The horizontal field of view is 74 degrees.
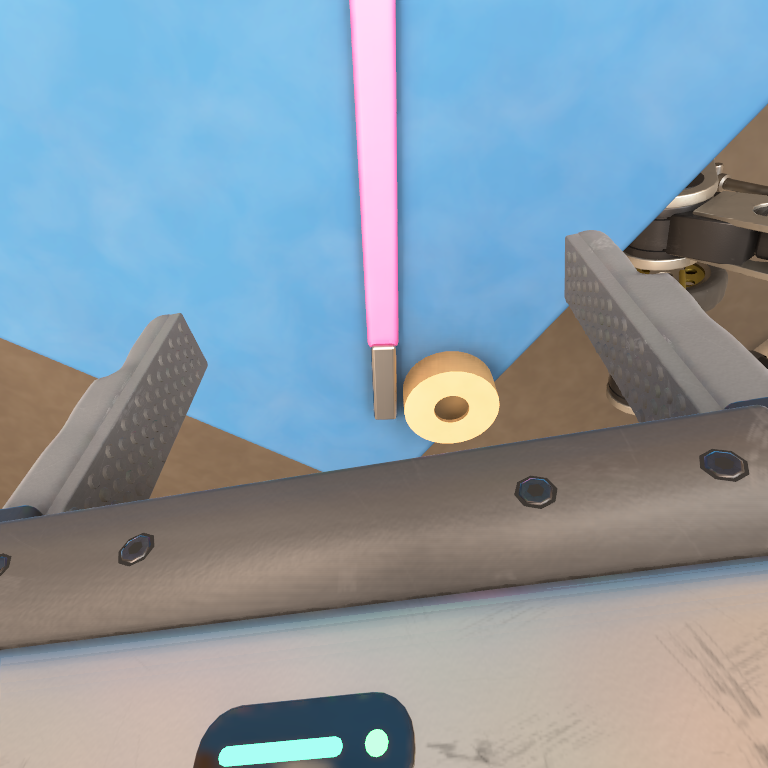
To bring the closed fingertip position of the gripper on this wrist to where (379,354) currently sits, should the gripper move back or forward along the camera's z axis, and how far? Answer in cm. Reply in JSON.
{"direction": "forward", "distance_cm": 21.0}

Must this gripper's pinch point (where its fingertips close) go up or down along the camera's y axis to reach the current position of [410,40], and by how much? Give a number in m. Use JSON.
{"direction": "up", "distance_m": 0.150}

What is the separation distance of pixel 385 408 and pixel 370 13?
0.805ft

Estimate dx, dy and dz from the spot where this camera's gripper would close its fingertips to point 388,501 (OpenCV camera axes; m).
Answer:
(0.004, 0.038, -0.088)

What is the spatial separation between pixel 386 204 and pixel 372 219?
0.01 metres

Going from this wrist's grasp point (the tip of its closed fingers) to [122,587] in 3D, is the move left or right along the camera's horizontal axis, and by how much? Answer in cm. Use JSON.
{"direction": "left", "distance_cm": 2.8}

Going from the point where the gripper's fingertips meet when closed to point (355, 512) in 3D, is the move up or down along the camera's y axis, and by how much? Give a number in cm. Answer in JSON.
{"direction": "down", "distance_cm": 3.9}

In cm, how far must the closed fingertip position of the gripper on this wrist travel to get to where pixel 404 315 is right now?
20.7

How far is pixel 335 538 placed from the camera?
0.06 m

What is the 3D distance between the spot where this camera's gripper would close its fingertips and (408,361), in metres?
0.23

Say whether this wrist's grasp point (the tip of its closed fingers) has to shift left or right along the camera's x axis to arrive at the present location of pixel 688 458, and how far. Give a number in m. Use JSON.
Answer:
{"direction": "right", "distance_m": 0.039}

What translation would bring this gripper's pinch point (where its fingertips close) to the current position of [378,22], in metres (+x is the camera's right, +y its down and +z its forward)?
(0.001, -0.151, 0.095)

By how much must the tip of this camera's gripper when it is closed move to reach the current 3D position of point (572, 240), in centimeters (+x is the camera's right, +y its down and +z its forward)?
(5.3, -1.4, -1.6)

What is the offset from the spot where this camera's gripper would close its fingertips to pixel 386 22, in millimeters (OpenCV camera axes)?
(5, -151, 95)

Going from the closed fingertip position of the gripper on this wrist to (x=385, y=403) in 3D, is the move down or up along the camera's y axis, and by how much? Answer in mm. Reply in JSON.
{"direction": "down", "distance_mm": 38}

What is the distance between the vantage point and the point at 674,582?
48 mm

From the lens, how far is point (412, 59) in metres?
0.26

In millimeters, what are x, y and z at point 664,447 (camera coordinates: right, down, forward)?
(33, 8, 61)

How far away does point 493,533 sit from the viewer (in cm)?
5.6
